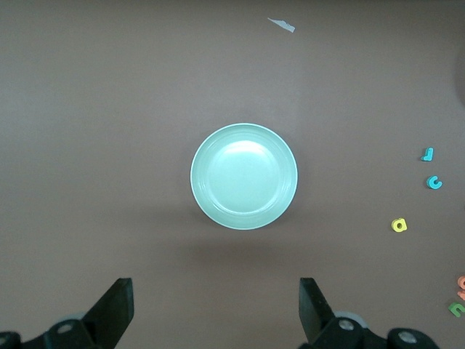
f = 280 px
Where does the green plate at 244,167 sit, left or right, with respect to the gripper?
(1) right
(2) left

1

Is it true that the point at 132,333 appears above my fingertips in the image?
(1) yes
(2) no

2

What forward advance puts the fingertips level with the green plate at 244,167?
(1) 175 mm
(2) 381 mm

2

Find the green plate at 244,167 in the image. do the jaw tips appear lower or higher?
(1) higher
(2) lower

2

